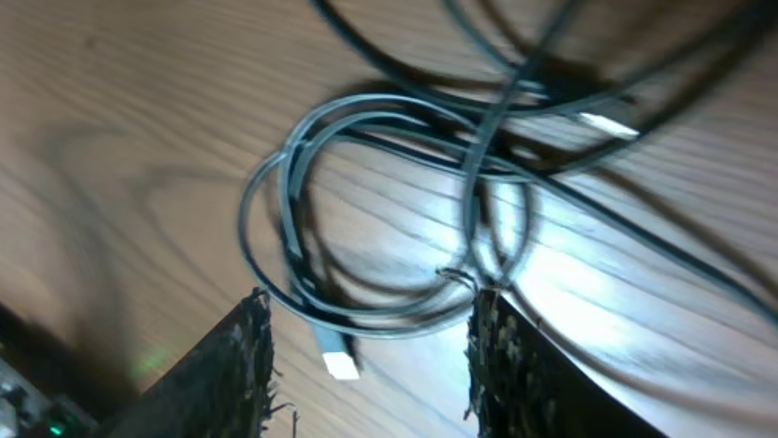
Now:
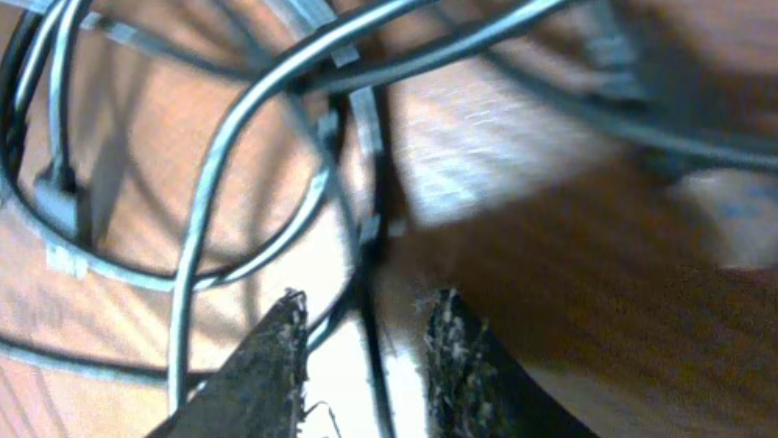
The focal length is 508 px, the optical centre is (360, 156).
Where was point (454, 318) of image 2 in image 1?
on the gripper
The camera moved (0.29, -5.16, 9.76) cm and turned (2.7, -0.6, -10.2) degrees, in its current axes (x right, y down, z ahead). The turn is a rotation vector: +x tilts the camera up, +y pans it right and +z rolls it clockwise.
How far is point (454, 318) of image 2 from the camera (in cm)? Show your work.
In image 1: it moves with the camera, so can't triangulate
Depth ≈ 8.5 cm
